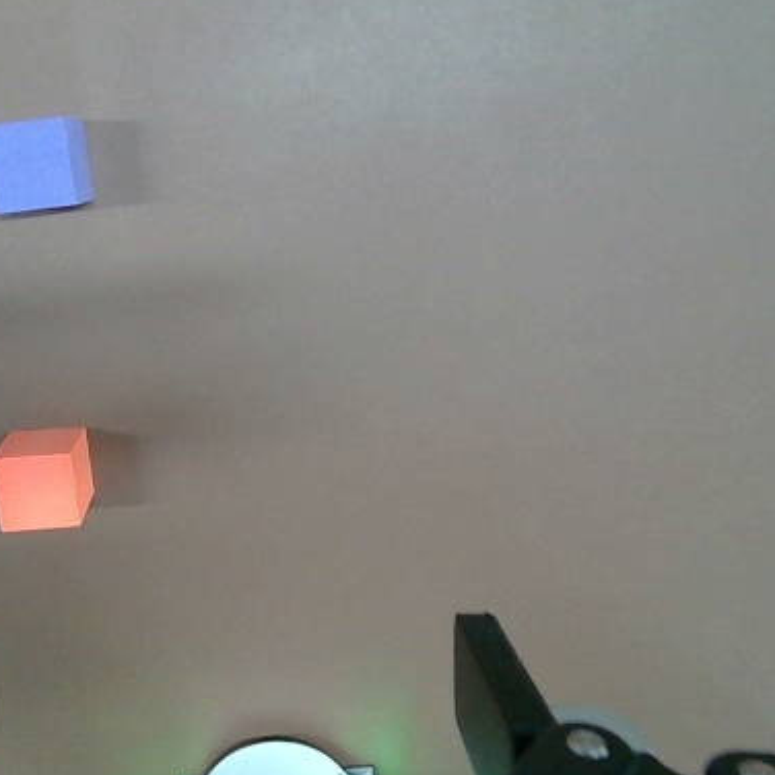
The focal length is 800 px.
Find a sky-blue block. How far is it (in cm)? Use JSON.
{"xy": [36, 159], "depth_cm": 54.0}
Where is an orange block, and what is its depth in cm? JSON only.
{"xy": [42, 468], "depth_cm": 59.7}
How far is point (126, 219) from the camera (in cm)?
61.2
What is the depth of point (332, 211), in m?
0.612
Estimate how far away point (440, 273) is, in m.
0.624
